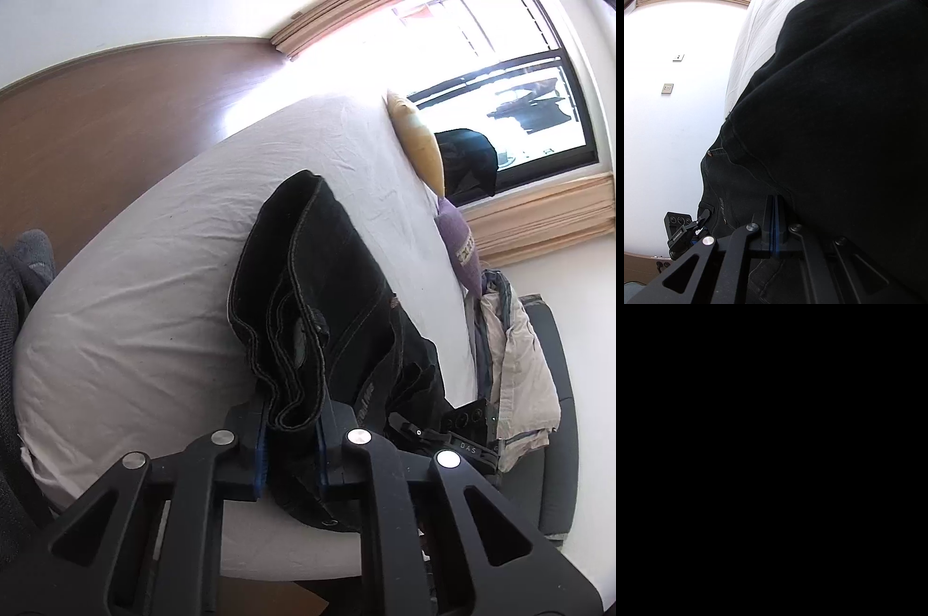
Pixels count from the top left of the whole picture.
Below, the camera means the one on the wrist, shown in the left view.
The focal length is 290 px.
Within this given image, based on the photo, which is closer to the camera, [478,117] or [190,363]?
[190,363]

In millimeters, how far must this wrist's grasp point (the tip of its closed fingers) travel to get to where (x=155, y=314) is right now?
76

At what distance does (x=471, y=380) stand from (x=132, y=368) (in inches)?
48.27

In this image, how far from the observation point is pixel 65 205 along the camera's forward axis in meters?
0.54

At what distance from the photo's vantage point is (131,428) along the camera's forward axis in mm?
111

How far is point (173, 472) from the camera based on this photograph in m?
0.07

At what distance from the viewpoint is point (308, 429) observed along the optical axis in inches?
3.65

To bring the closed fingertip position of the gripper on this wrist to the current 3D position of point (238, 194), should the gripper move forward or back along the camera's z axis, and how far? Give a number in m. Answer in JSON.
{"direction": "forward", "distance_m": 0.074}

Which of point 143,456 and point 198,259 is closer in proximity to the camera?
point 143,456

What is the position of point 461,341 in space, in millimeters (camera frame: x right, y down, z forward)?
(563, 124, 968)

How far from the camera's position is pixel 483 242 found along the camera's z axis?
2387 mm

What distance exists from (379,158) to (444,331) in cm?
44.5

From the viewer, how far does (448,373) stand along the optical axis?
2.160 ft

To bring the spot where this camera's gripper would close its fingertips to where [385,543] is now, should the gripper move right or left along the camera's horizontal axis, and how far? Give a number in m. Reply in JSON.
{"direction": "right", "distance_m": 0.025}

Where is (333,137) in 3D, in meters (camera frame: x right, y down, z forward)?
(0.039, -0.243, 0.369)

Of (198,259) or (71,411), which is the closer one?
(71,411)

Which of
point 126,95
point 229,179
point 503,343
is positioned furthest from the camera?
point 503,343

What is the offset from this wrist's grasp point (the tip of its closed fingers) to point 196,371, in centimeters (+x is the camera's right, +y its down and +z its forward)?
(-5.0, 0.1, 1.5)

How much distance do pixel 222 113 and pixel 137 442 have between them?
53.95 inches

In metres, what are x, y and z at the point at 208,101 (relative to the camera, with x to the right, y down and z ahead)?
(-0.424, -0.913, 1.011)

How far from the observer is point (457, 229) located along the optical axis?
43.79 inches

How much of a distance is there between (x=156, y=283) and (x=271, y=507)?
16.1cm

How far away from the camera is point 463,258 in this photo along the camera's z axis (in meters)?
1.14

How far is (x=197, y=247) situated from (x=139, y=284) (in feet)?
0.14

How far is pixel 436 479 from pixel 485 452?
0.32m

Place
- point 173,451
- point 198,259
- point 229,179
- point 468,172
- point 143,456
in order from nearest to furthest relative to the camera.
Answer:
point 143,456 → point 173,451 → point 198,259 → point 229,179 → point 468,172

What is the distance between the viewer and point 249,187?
8.50 inches
